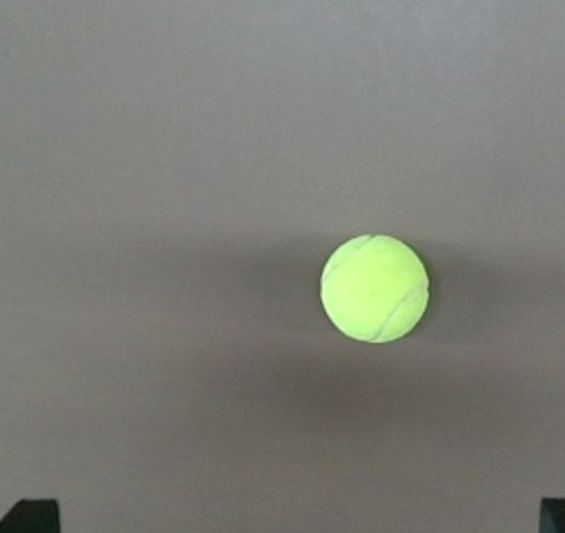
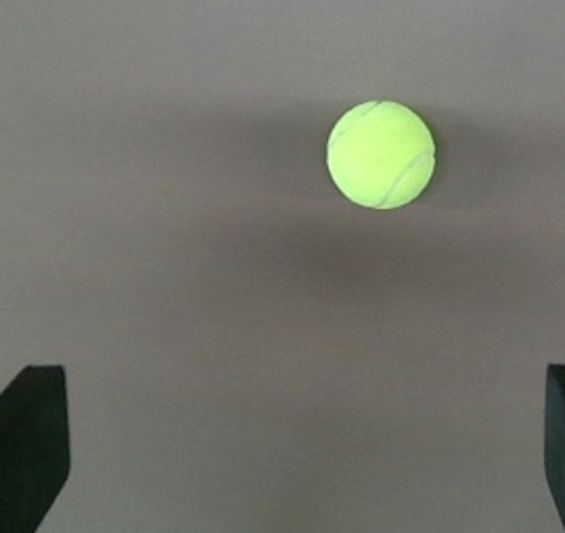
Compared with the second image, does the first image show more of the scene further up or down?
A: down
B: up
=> B
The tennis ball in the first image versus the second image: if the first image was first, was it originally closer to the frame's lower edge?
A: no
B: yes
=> B
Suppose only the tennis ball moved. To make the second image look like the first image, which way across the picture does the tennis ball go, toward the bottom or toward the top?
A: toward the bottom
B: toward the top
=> A
